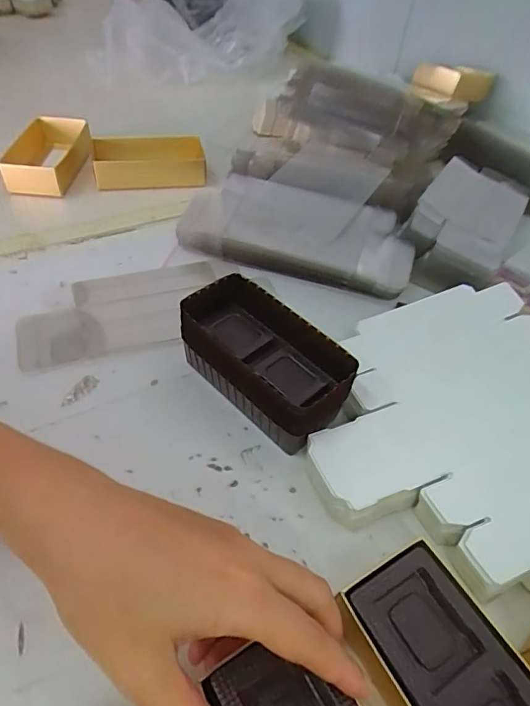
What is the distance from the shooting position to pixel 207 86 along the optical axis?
2.325 feet

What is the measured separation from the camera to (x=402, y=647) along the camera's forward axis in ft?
0.72

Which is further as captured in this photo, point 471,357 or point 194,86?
point 194,86

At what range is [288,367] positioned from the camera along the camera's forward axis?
0.31 m

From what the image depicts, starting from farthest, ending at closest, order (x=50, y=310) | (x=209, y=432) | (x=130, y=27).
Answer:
(x=130, y=27) > (x=50, y=310) > (x=209, y=432)

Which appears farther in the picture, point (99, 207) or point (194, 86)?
point (194, 86)

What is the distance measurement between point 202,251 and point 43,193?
186 mm

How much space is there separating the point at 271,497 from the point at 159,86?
0.61 meters

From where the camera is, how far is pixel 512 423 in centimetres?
31.2

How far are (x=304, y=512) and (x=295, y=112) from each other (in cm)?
46.5

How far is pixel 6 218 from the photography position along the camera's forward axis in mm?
463

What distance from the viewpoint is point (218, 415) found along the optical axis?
12.68 inches

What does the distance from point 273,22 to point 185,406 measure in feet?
2.27

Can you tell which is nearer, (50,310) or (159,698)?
(159,698)

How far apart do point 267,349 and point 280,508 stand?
101 mm

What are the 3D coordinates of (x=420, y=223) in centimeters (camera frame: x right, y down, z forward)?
(13.6, -11.4, 42.0)

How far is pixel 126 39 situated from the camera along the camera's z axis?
2.251 feet

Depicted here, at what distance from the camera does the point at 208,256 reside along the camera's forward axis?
0.43 m

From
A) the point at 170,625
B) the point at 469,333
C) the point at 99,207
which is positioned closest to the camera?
the point at 170,625

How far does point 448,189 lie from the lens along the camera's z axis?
451 mm

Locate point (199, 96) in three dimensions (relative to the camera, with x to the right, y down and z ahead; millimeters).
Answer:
(-95, -373, 696)

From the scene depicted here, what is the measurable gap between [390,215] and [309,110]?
0.20m

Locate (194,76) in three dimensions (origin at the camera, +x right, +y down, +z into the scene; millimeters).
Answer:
(-102, -399, 691)
